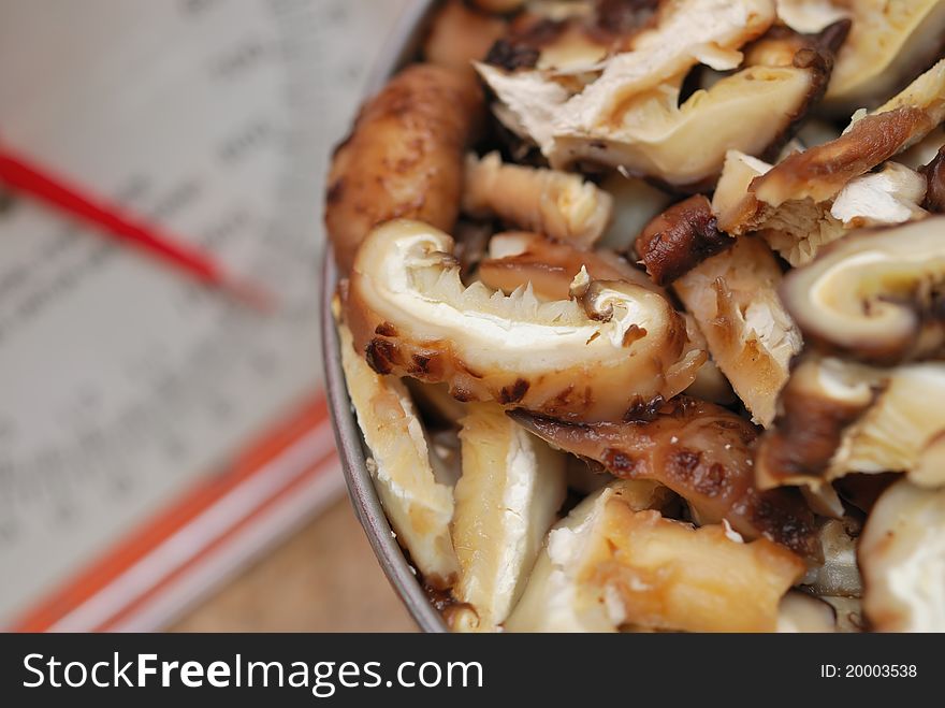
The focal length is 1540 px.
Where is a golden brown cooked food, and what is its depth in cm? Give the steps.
Location: (513, 334)
Endpoints: (349, 292), (694, 376)
Size in the image = sqrt((694 - 349)**2 + (376 - 292)**2) = 355 px
Real size ~ 4.0 cm
Depth = focal length * real size / size in the image = 1540 * 4.0 / 355 = 17.4 cm
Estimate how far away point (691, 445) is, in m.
0.17
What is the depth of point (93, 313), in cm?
25.6
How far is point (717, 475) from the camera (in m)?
0.17
